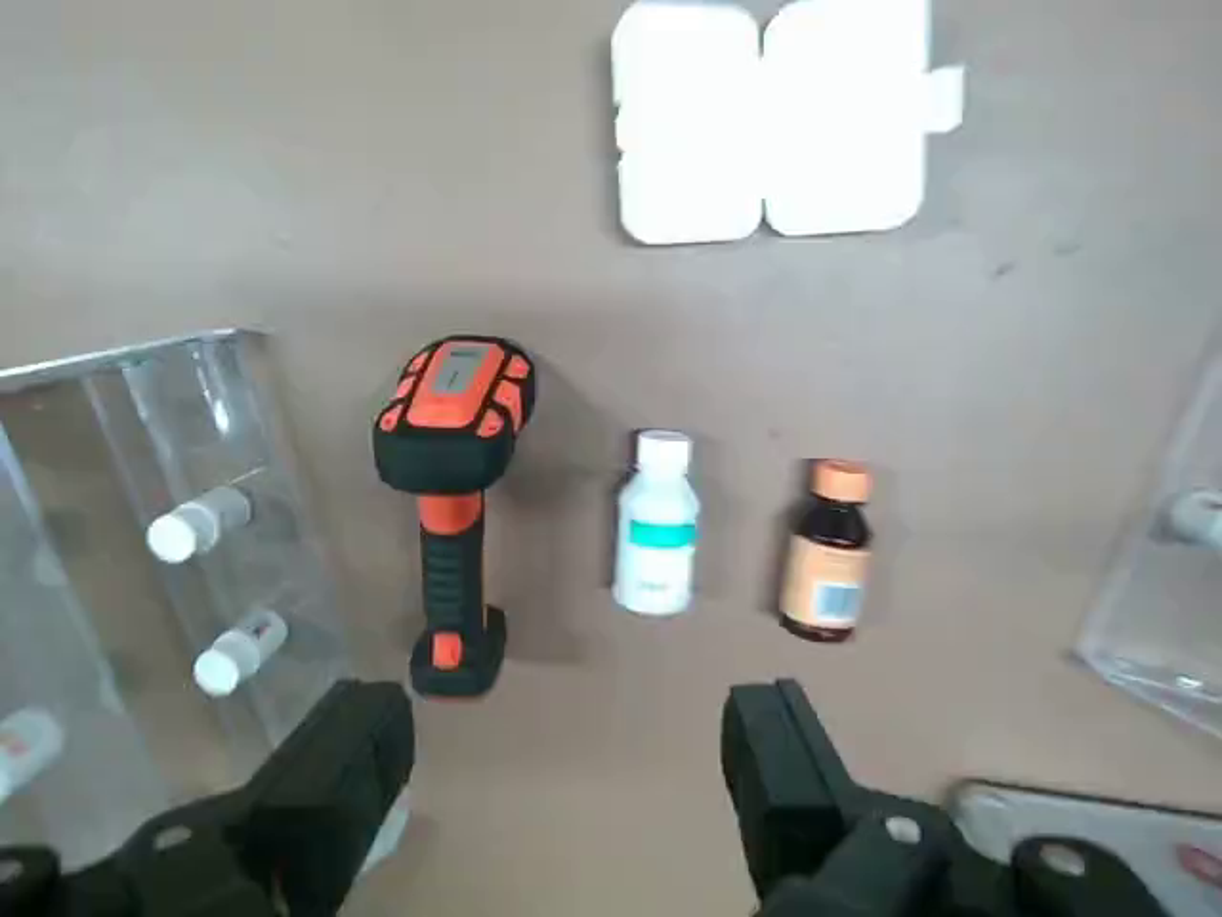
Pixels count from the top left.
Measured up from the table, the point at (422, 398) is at 0.073 m.
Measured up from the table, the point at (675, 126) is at 0.023 m.
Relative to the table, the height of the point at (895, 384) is 0.000 m.
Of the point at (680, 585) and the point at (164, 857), the point at (164, 857) is higher.
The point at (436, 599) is 0.074 m above the table.
